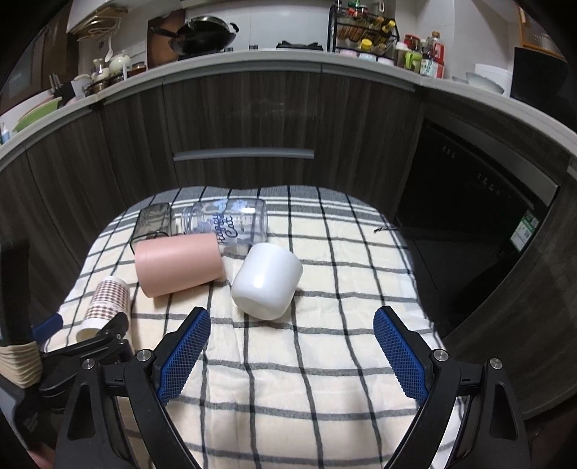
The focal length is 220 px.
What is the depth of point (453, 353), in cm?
46.4
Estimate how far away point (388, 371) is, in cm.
19.8
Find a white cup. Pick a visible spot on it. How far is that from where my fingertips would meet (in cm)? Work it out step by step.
Where the fingertips would meet: at (293, 309), depth ≈ 12.9 cm
White cup: at (267, 285), depth ≈ 21.2 cm
Ahead = object depth − fingertip depth = 21.2 − 12.9 = 8.3 cm
Right of the fingertips ≈ -2.5 cm
Down from the fingertips ≈ -0.1 cm
Total distance = √(ahead² + right² + down²) = √(8.3² + (-2.5)² + (-0.1)²) = 8.7 cm
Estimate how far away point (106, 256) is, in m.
0.294
